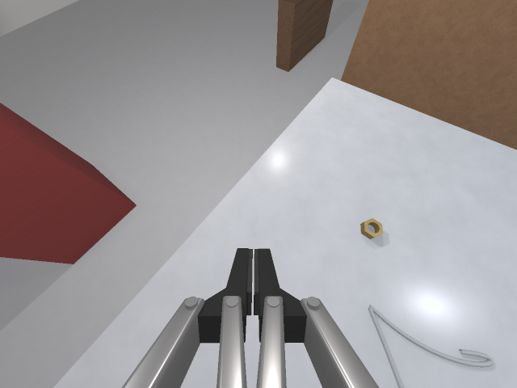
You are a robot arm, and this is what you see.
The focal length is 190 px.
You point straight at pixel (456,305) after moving 33.0 cm to the right and 19.1 cm down.
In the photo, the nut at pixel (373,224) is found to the right of the gripper.
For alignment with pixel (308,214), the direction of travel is right.
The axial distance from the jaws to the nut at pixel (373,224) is 23.4 cm.
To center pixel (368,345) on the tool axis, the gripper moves 17.6 cm to the right and 23.8 cm down.
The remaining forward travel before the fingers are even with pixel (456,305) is 14.8 cm.
